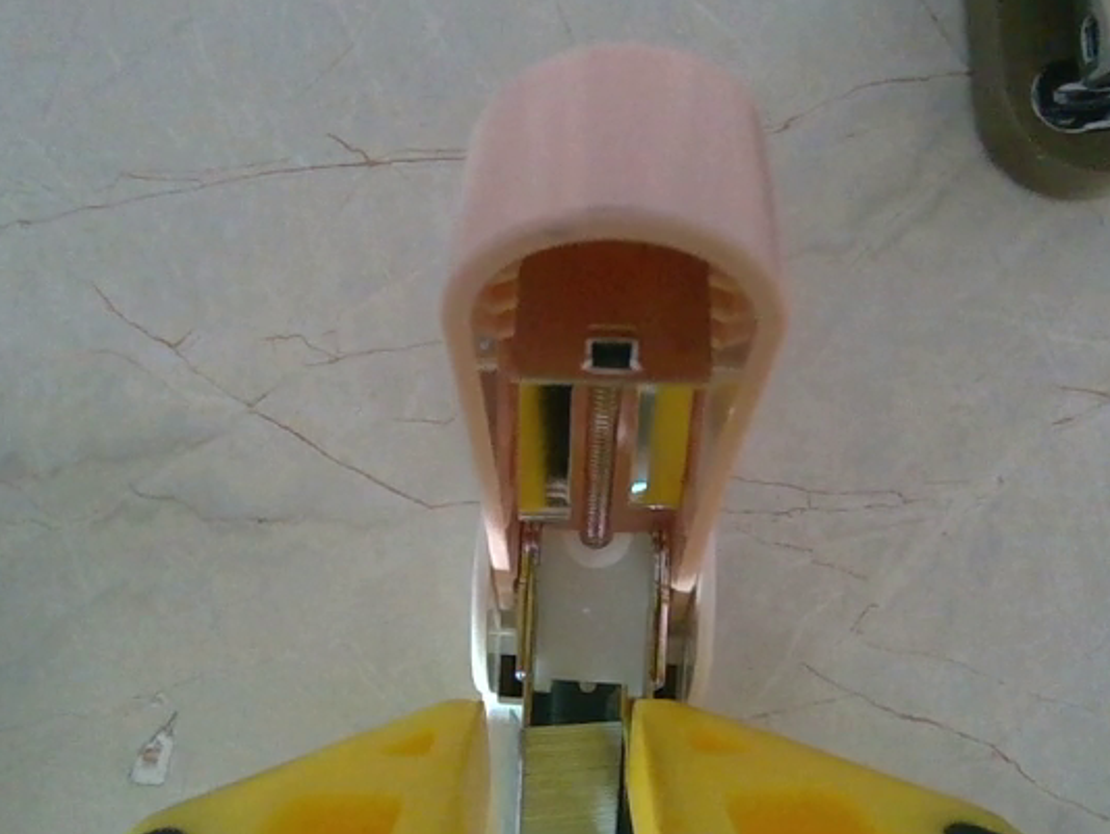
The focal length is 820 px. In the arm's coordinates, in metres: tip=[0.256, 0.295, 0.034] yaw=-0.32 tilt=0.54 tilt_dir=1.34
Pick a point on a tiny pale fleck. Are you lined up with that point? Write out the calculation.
Tiny pale fleck: at (152, 764)
Spot straight below the gripper: (558, 741)
Error right in the picture ≈ -0.061 m
Error up in the picture ≈ -0.011 m
Picture right, in the arm's axes = (cos(yaw), sin(yaw)) = (cos(-0.32), sin(-0.32)) = (0.949, -0.315)
Picture up, in the arm's axes = (-sin(yaw), cos(yaw)) = (0.315, 0.949)
Move = error right * picture right + error up * picture up = -0.061 * (0.949, -0.315) + (-0.011) * (0.315, 0.949) = (-0.061, 0.009) m
Target = tip + move = (0.256, 0.295) + (-0.061, 0.009) = (0.195, 0.304) m
Length of the move = sqrt((-0.061)^2 + 0.009^2) = 0.062 m
Lined up (within 0.02 m)? 0.062 >= 0.02, so no
